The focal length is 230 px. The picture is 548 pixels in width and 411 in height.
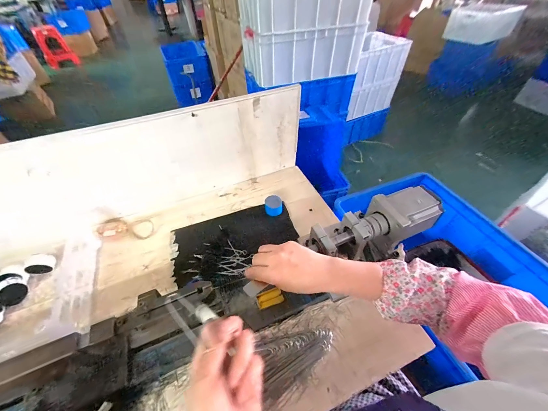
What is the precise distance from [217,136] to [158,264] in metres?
0.357

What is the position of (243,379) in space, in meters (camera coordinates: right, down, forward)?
(-0.031, 0.177, 0.237)

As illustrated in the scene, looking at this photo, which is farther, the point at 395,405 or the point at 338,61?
the point at 338,61

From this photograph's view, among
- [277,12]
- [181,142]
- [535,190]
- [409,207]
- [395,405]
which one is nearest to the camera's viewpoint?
[395,405]

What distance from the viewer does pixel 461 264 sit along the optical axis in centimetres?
74.1

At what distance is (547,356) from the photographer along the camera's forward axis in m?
0.210

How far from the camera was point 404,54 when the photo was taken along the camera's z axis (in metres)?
1.816

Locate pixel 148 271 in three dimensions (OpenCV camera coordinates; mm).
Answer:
(-305, 160, 565)

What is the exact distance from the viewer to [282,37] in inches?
43.25

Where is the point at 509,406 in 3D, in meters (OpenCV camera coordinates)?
(0.196, 0.168, 0.194)

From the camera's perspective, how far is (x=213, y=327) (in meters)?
0.249

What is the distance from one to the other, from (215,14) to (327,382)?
2115 mm

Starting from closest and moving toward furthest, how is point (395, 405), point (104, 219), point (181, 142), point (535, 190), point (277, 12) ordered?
point (395, 405), point (181, 142), point (104, 219), point (277, 12), point (535, 190)

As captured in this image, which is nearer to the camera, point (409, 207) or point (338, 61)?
point (409, 207)

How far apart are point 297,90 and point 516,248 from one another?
0.737 metres

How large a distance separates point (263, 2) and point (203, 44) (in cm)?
165.8

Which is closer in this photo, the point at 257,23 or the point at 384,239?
the point at 384,239

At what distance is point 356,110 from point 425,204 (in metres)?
1.832

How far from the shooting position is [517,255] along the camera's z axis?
0.627 metres

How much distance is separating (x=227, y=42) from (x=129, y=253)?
1.689 m

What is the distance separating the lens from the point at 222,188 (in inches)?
29.04

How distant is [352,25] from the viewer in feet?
3.844

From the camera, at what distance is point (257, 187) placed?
0.753 meters
